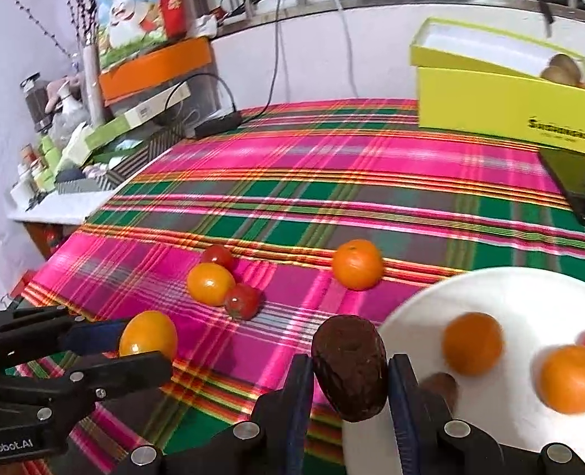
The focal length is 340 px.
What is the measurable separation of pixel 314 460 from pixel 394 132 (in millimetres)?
439

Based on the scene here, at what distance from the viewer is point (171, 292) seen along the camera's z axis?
0.291m

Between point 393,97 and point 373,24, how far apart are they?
6.62 inches

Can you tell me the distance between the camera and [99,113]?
2.676ft

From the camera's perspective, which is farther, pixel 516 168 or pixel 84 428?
pixel 516 168

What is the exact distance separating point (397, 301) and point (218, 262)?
5.74 inches

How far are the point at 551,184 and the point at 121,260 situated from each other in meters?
0.489

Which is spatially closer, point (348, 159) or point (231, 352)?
point (231, 352)

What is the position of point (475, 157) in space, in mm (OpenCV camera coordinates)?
(216, -103, 365)

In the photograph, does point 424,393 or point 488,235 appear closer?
point 424,393

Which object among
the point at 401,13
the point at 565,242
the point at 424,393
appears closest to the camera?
the point at 424,393

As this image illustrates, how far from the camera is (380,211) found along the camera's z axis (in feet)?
1.024

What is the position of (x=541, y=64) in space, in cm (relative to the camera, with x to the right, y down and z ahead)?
(37.5, -29.6, 38.7)

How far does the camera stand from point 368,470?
12.3 cm

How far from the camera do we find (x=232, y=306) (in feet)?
0.763

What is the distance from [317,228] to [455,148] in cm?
22.6

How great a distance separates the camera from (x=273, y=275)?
0.904 feet

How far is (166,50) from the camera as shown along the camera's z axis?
64.2 centimetres

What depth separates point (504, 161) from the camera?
348 mm

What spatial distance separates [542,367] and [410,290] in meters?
0.110

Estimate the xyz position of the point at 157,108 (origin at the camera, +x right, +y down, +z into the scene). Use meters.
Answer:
(-0.263, -0.249, 0.590)

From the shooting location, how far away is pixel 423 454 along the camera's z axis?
0.206 feet

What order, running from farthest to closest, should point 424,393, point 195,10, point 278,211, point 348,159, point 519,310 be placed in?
1. point 195,10
2. point 348,159
3. point 278,211
4. point 519,310
5. point 424,393
